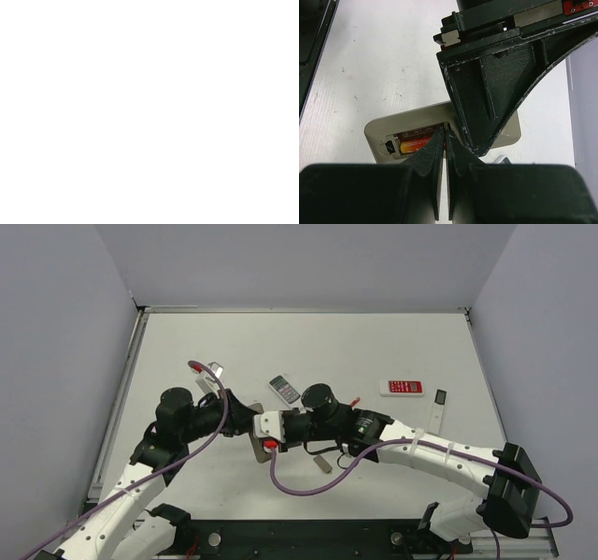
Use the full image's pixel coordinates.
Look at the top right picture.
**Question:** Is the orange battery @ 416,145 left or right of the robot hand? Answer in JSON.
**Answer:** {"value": "left"}

